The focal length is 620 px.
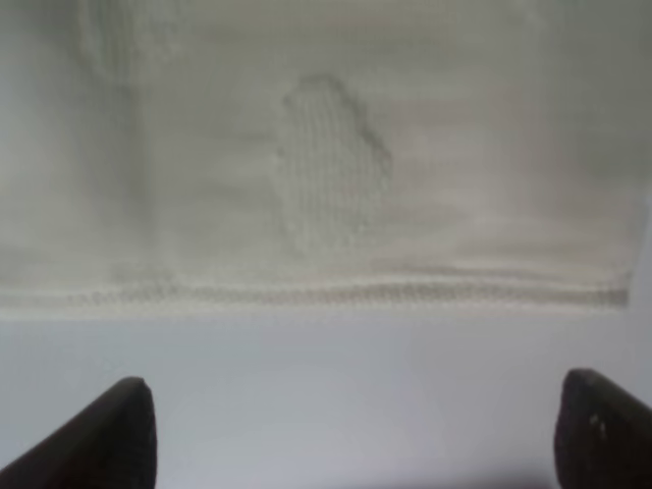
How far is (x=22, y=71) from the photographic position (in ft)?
0.472

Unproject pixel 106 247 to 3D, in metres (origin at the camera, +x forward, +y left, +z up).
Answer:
(0.157, 0.055, -0.001)

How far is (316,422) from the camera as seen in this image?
18.2 cm

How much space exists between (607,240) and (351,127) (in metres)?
0.072

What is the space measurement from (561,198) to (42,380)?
0.150 metres

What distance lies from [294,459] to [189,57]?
118mm

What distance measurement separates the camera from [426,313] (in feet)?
0.554

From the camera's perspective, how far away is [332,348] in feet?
0.570

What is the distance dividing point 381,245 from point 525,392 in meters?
0.062

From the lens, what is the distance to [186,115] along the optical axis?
0.145 m

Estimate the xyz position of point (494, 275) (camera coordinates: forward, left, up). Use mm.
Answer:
(163, -44, -9)

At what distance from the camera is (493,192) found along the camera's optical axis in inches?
6.06

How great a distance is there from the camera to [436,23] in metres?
0.137

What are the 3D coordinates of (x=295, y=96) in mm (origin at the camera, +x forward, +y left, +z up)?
(144, 7, 34)

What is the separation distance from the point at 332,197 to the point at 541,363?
0.251 feet

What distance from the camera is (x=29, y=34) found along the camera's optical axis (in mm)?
141

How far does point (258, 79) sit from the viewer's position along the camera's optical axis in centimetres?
14.3
